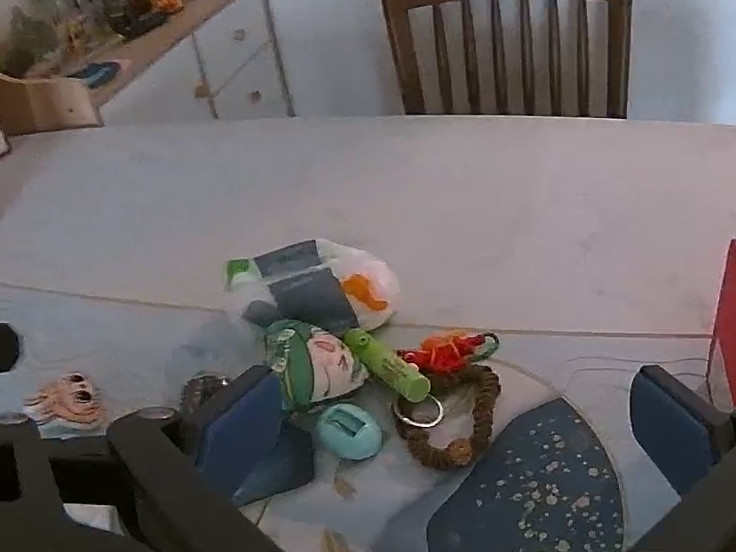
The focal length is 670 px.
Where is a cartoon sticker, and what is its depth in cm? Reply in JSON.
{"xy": [69, 396], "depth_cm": 38.7}
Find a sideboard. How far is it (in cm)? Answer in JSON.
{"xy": [180, 43], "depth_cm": 103.6}
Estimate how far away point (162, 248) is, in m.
0.564
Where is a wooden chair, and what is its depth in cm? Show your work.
Location: (509, 35)
Endpoints: (386, 32), (630, 36)
Span in the image = √((630 - 386)² + (36 - 32)²) = 244 px
True span ≈ 44.7 cm
Distance from the camera = focal length · true span / span in the image = 670 · 44.7 / 244 = 122.7 cm
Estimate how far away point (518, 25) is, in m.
1.219
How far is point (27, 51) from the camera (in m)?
0.931
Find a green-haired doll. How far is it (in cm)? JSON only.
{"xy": [313, 363], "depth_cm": 37.8}
